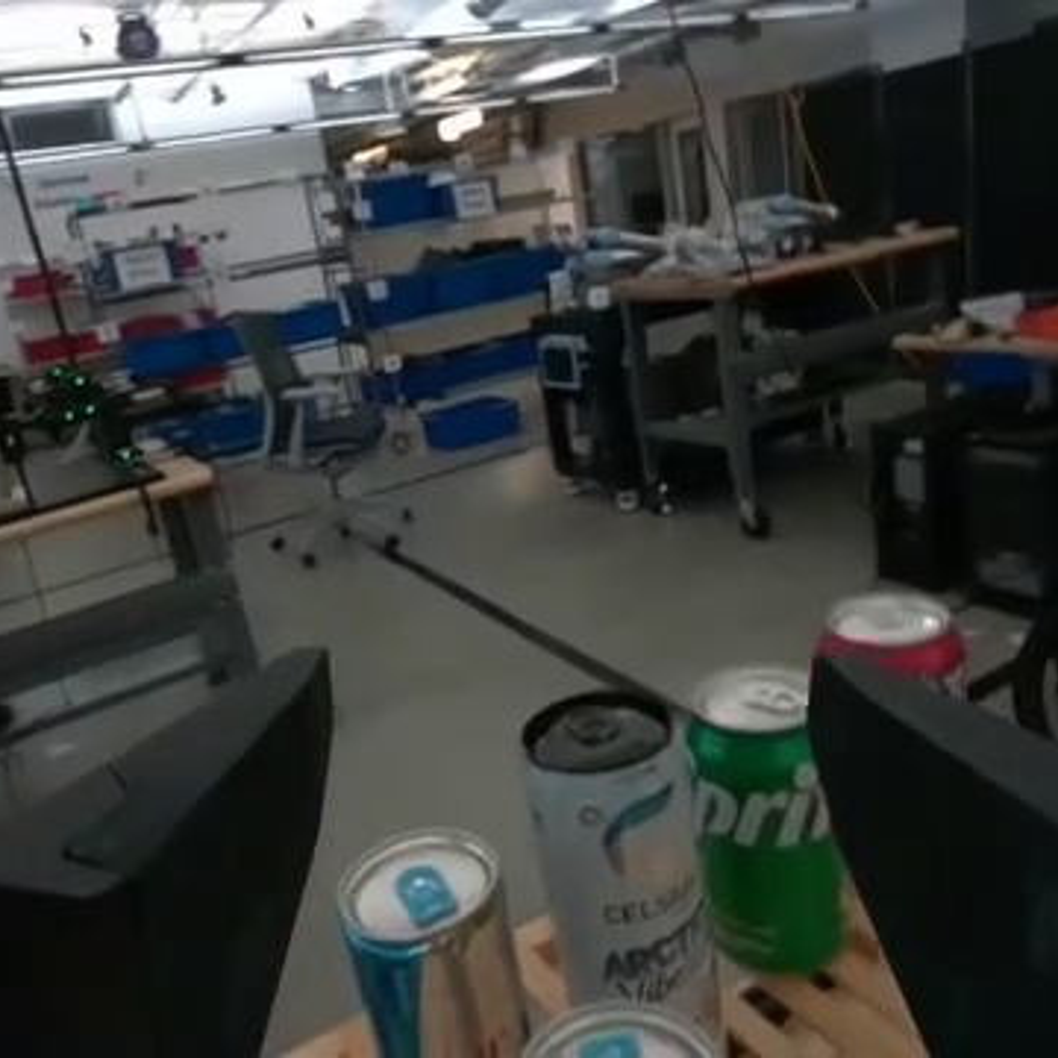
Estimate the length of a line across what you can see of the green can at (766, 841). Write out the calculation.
Physical size ≈ 13.1 cm
Opposite edges: (736, 668), (790, 975)
Size in pixels = √((790 - 736)² + (975 - 668)²) = 312 px
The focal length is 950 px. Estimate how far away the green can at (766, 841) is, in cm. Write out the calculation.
Depth = focal length × physical size / size in pixels = 950 × 13.1 / 312 = 39.9 cm
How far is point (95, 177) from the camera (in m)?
4.64
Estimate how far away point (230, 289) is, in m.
4.93
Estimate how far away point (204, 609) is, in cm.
272.8
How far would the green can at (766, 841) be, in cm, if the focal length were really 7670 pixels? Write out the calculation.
Depth = focal length × physical size / size in pixels = 7670 × 13.1 / 312 = 322.0 cm
